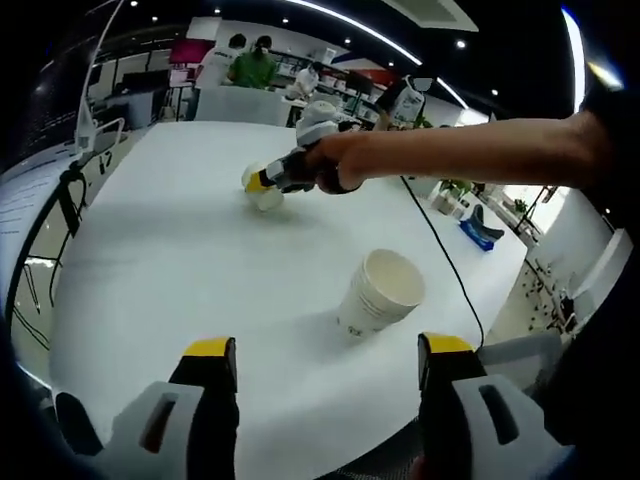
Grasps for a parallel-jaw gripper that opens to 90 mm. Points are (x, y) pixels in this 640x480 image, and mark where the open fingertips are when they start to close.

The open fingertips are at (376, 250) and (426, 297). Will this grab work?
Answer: No

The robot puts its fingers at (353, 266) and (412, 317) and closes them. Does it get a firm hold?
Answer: Yes

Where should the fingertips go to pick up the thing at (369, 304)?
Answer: [[351, 269], [410, 320]]

